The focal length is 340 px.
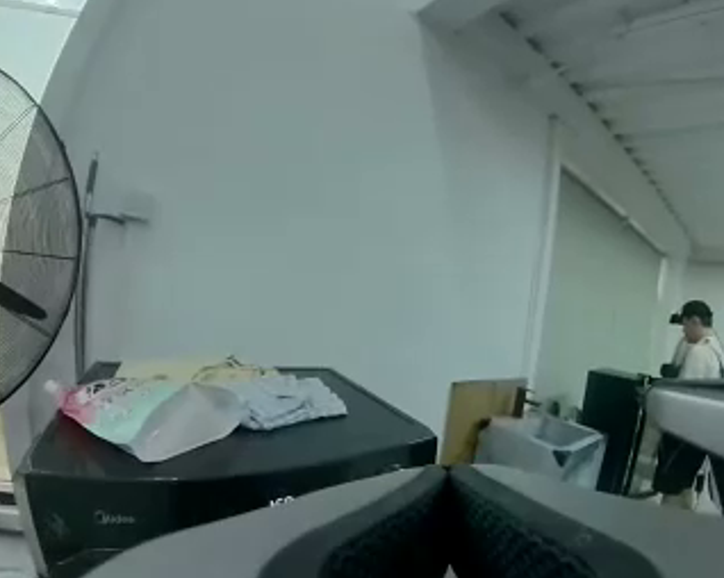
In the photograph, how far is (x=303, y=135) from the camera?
115.2cm

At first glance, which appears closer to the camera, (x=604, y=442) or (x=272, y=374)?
(x=272, y=374)

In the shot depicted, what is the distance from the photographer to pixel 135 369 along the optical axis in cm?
63.1

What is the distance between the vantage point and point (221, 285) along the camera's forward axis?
1.08m

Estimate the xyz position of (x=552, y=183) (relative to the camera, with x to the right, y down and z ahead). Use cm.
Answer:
(116.4, -68.6, 189.2)

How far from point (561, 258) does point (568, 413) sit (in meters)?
1.47

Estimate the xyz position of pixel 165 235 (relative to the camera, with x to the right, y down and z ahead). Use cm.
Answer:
(-58.2, -15.7, 98.3)

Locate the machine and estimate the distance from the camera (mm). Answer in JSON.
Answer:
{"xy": [217, 472], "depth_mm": 384}

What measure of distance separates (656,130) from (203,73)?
292.1 centimetres

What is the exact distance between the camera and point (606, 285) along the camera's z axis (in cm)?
281.2

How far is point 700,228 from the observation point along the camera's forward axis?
10.933 feet

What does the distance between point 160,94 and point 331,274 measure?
2.612ft

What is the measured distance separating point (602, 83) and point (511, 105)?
0.75 metres

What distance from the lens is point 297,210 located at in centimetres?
117.2

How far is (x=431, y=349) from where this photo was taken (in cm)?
152.0

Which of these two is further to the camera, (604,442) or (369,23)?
(604,442)

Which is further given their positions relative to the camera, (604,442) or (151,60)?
(604,442)

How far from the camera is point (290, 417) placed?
0.55 m
